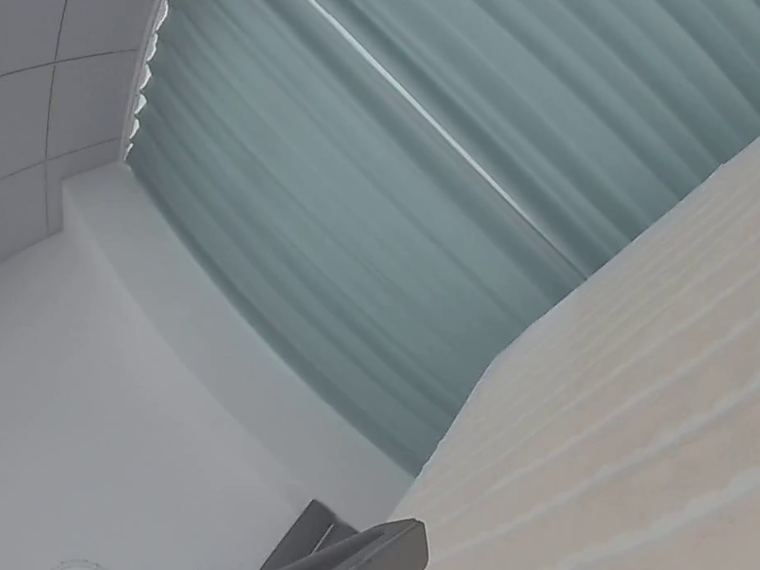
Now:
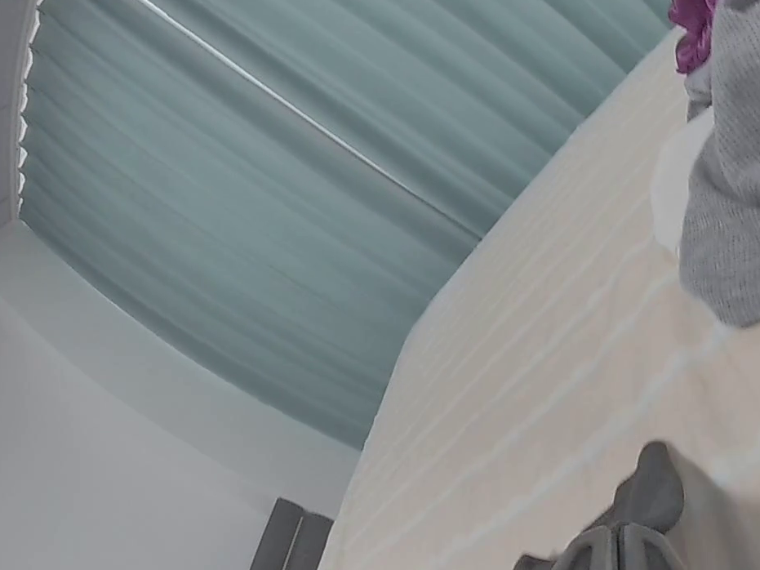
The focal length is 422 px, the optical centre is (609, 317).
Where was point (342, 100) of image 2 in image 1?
[470, 108]
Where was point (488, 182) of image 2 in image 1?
[606, 219]
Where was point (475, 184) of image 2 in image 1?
[591, 219]
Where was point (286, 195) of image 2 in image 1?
[395, 195]
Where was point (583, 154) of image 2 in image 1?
[741, 186]
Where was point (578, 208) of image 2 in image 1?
[756, 231]
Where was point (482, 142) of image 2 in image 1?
[606, 175]
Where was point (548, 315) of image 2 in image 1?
[741, 346]
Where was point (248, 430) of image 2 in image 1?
[302, 422]
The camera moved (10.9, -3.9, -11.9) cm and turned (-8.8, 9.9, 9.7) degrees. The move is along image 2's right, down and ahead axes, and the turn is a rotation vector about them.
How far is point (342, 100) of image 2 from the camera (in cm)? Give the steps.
Match in image 1: (470, 108)
Lens distortion: too large to triangulate
Estimated depth: about 118.5 cm
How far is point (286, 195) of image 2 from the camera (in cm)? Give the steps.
Match in image 1: (395, 195)
Lens distortion: too large to triangulate
Estimated depth: about 133.9 cm
